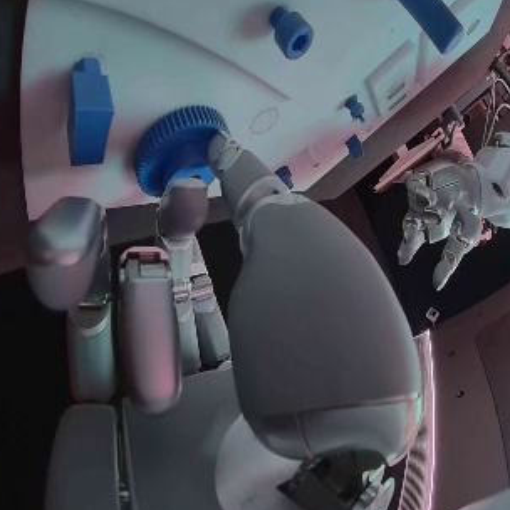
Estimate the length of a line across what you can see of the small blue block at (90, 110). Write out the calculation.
Actual size ≈ 3.0 cm
Endpoints: (87, 165), (94, 60)
Size in the image = √((94 - 87)² + (165 - 60)²) = 105 px
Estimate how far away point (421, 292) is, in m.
2.141
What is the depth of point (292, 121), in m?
0.170
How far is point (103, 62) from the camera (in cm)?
6.5
